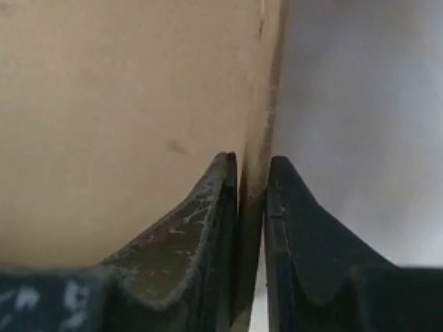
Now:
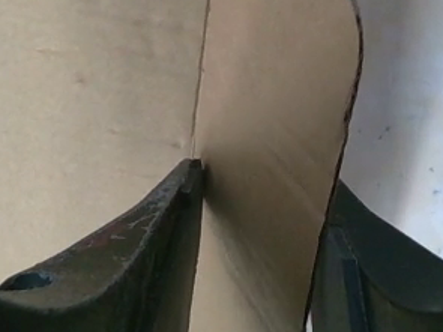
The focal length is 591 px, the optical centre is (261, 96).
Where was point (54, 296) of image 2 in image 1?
on the gripper
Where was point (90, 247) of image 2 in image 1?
on the gripper
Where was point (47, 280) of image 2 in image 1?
on the gripper
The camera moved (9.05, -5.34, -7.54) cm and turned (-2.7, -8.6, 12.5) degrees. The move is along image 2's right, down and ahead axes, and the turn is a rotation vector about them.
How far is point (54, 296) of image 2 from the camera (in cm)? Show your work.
In image 1: it moves with the camera, so can't triangulate
Estimated depth ≈ 6.4 cm
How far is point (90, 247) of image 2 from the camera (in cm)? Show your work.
In image 1: it moves with the camera, so can't triangulate
Estimated depth ≈ 8.8 cm
